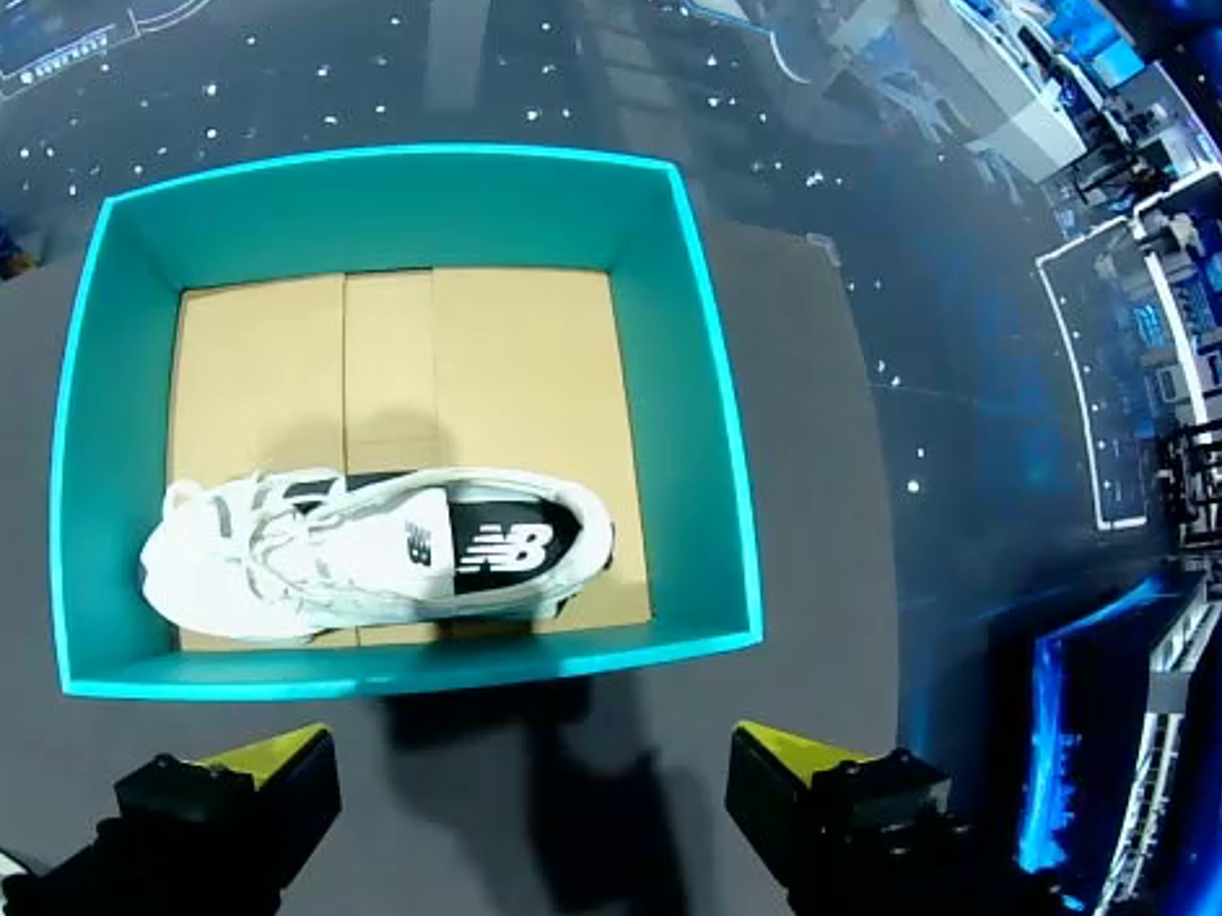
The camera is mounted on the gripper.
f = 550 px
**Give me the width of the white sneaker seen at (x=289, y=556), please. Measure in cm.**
7.5 centimeters

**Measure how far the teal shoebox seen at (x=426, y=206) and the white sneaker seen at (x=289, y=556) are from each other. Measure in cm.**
23.8 centimeters

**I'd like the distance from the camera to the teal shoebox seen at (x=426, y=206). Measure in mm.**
310 millimeters

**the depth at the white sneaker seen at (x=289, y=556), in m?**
0.271 meters

